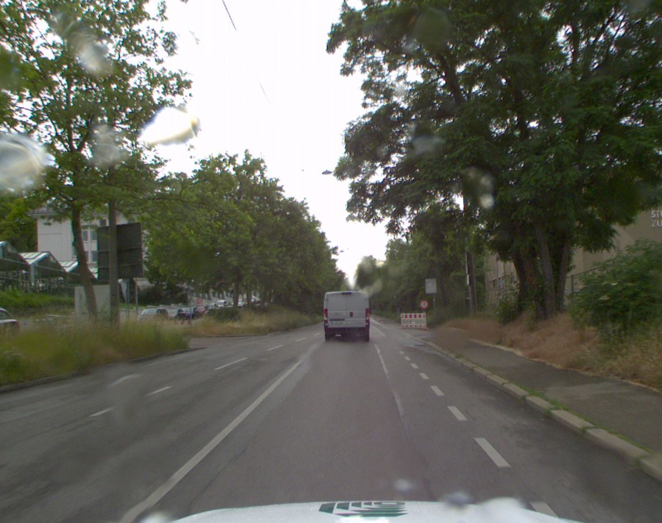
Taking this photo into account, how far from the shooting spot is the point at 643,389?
758cm

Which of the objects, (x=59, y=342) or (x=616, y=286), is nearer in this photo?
(x=616, y=286)

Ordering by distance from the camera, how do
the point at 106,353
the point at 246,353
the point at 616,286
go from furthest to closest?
the point at 246,353, the point at 106,353, the point at 616,286

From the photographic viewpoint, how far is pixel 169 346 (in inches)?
801

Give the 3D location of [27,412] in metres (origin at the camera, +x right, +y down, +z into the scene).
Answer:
(-4.99, 2.47, 8.76)

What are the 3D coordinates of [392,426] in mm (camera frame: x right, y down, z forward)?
(768, 2028, 6348)

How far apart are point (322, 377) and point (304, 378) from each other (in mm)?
428

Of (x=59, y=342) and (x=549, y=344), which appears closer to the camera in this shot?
(x=549, y=344)

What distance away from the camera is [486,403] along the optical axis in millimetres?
7745

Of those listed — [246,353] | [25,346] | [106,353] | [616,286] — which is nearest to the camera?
[616,286]

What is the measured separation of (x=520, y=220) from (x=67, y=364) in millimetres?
13035

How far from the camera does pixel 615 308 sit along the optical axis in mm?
9659

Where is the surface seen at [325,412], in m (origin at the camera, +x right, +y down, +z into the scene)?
(-0.07, 2.17, 7.48)

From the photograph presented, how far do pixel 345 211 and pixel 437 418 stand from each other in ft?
43.4

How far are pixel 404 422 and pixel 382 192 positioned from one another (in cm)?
1512

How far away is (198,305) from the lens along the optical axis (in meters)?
79.6

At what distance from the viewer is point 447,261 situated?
36.6 m

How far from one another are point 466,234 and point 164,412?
57.3ft

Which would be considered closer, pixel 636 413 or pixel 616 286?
pixel 636 413

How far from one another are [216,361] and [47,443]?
30.6 feet

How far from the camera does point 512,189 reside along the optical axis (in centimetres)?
1507

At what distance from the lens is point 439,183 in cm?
1567

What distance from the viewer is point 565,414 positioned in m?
6.38
